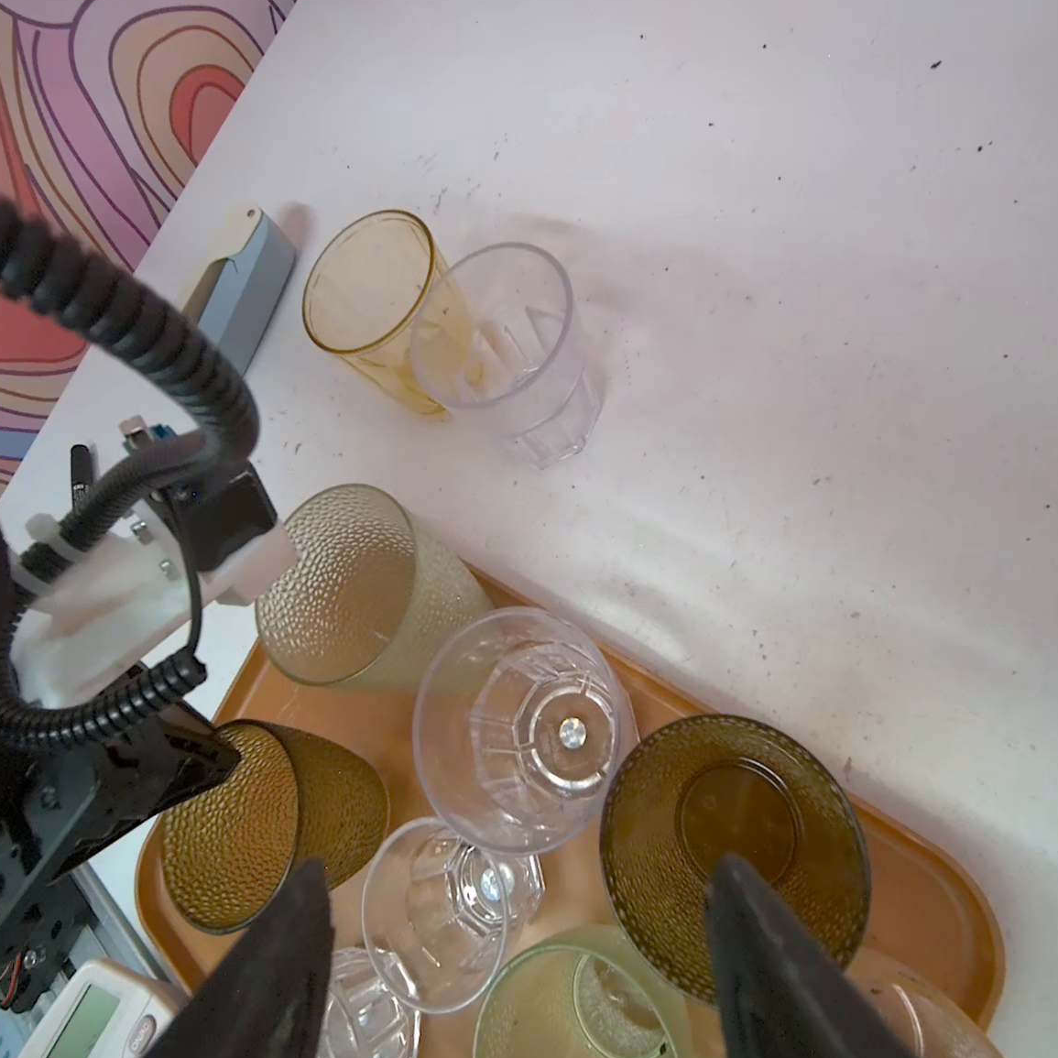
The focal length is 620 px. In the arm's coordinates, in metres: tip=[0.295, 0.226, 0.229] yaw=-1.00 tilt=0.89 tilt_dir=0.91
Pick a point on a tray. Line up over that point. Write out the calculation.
Tray: pixel (932, 922)
Where the gripper would land: (639, 836)
Error right in the image ≈ 0.095 m
Error up in the image ≈ -0.032 m
Image right, in the arm's axes = (cos(yaw), sin(yaw)) = (cos(-1.00), sin(-1.00)) = (0.540, -0.841)
Image up, in the arm's axes = (-sin(yaw), cos(yaw)) = (0.841, 0.540)
Move = error right · image right + error up · image up = 0.095 · (0.540, -0.841) + (-0.032) · (0.841, 0.540) = (0.024, -0.097) m
Target = tip + move = (0.295, 0.226) + (0.024, -0.097) = (0.319, 0.129) m
Length of the move = √(0.024² + (-0.097)²) = 0.100 m
Lined up before the move (within 0.02 m)? 0.100 ≥ 0.02, so no
